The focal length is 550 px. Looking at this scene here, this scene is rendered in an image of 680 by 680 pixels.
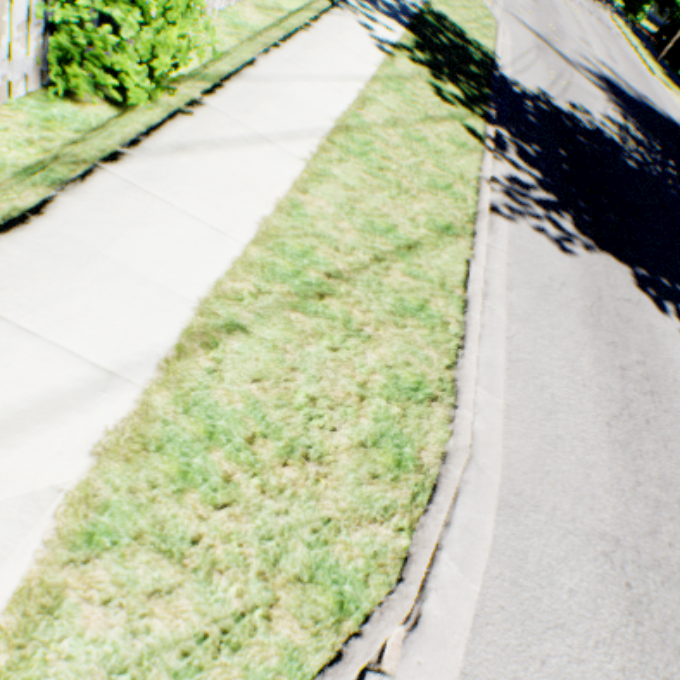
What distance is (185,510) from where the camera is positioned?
8.62 ft

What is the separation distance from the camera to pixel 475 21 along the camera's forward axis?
1530cm

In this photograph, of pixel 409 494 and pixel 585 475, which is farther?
pixel 585 475

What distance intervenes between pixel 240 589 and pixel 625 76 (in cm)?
2675

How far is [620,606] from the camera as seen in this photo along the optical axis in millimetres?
3561

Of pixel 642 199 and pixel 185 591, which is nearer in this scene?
pixel 185 591

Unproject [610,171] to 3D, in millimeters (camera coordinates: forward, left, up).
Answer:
(11771, -5518, 3342)

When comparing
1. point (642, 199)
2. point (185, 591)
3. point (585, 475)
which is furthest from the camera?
point (642, 199)

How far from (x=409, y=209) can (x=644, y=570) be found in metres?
4.04

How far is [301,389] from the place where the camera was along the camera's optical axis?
354 cm

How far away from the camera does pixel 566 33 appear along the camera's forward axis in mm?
23680

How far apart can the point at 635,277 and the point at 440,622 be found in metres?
6.98

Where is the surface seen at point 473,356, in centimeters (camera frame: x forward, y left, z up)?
(469, -114, -17)

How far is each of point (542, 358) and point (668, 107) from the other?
23.1 metres

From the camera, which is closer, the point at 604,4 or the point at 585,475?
the point at 585,475

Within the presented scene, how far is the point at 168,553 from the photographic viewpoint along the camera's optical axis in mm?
2442

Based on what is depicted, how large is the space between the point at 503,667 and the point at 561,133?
11.6 meters

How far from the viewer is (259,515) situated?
2.78 metres

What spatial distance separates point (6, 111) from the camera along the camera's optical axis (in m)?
4.34

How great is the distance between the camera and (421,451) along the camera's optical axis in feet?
11.9

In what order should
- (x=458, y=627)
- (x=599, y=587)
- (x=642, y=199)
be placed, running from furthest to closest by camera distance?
(x=642, y=199)
(x=599, y=587)
(x=458, y=627)

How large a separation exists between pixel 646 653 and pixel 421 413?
7.04 ft

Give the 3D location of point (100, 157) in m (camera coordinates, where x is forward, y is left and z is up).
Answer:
(4.28, 1.76, 1.30)
